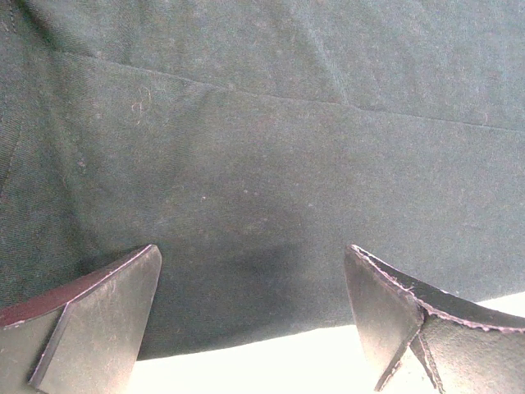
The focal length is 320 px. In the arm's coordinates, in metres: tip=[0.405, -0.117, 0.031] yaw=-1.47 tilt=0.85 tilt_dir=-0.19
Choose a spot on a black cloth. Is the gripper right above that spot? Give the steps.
Black cloth: pixel (248, 137)
Where the gripper would land: (239, 245)
Offset right in the picture ≈ 0.005 m
Offset up in the picture ≈ 0.056 m
Picture right, in the arm's axes = (cos(yaw), sin(yaw)) = (cos(-1.47), sin(-1.47)) = (0.101, -0.995)
Picture up, in the arm's axes = (-sin(yaw), cos(yaw)) = (0.995, 0.101)
Move = offset right · picture right + offset up · picture up = 0.005 · (0.101, -0.995) + 0.056 · (0.995, 0.101) = (0.056, 0.001) m
Target = tip + move = (0.405, -0.117) + (0.056, 0.001) = (0.461, -0.116) m
Length of the move = √(0.056² + 0.001²) = 0.056 m
Lined up (within 0.02 m)? 0.056 ≥ 0.02, so no
